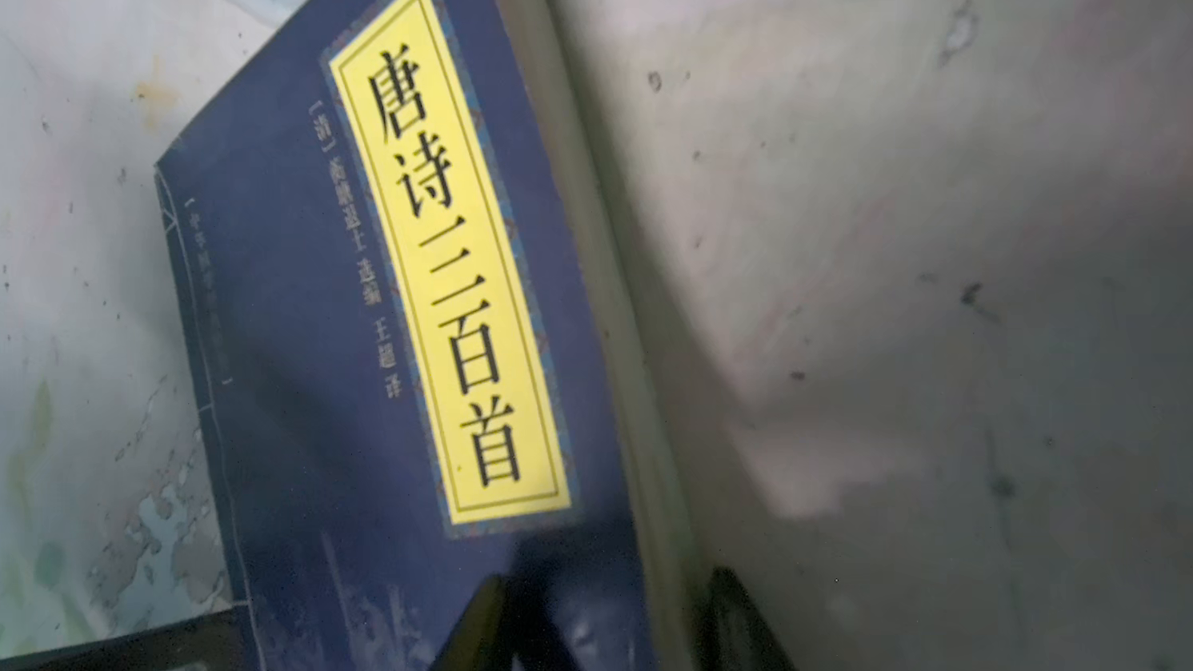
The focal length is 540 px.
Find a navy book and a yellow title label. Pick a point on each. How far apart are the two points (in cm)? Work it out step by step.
Navy book: pixel (414, 412), depth ≈ 10.4 cm
Yellow title label: pixel (393, 68), depth ≈ 10.2 cm
Gap in the image plane ≈ 6.1 cm
Depth gap = 10.4 - 10.2 = 0.2 cm
Straight-line distance = sqrt(gap in the image plane^2 + depth gap^2) = sqrt(6.1^2 + 0.2^2) = 6.1 cm
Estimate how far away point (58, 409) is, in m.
0.202
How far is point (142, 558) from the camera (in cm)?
17.9
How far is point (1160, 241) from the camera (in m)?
0.071
